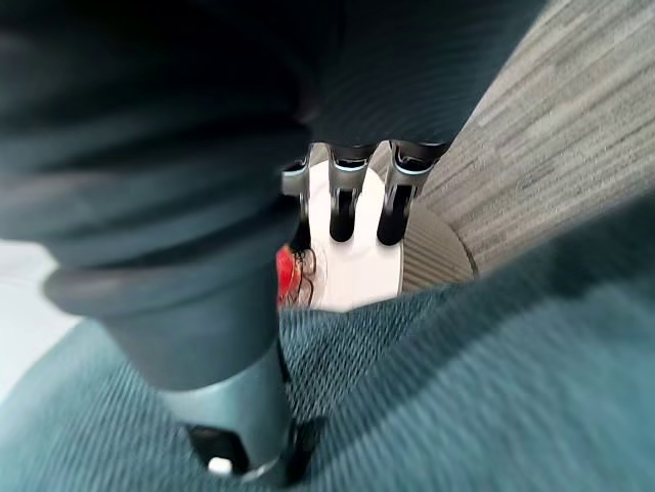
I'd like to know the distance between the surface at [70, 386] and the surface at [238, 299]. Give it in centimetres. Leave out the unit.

11.8

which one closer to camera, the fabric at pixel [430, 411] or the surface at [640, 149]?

fabric at pixel [430, 411]

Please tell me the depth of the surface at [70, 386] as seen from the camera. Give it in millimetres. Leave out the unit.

127

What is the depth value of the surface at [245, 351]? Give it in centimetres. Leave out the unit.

6.6

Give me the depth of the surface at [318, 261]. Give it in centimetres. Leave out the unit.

56.6

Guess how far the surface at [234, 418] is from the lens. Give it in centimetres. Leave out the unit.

7.0

